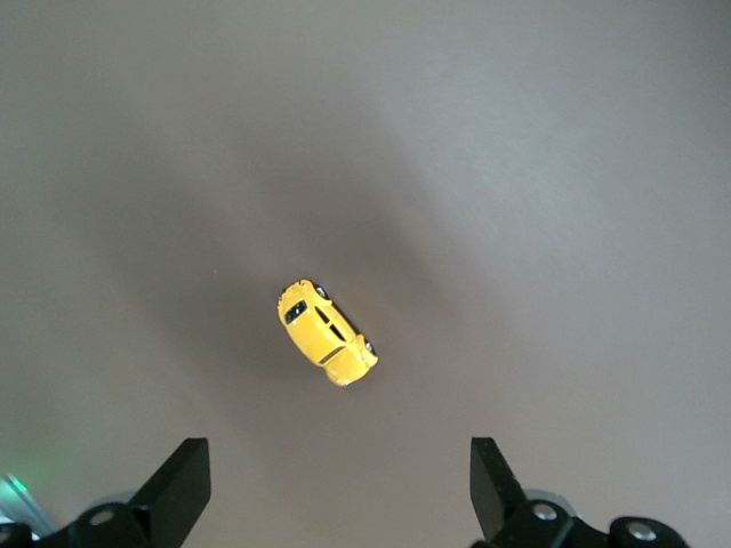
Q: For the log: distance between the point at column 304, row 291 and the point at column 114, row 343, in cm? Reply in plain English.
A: The point at column 114, row 343 lies at a distance from the point at column 304, row 291 of about 22.9 cm.
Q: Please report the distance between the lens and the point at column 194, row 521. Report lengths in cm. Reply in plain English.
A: From the viewpoint of this photo, the point at column 194, row 521 is 13.6 cm away.
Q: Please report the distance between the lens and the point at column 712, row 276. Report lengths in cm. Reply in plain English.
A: The depth of the point at column 712, row 276 is 35.8 cm.
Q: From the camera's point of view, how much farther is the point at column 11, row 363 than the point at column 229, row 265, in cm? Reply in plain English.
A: Taking the point at column 229, row 265 as the reference, the point at column 11, row 363 is farther away by 7.0 cm.
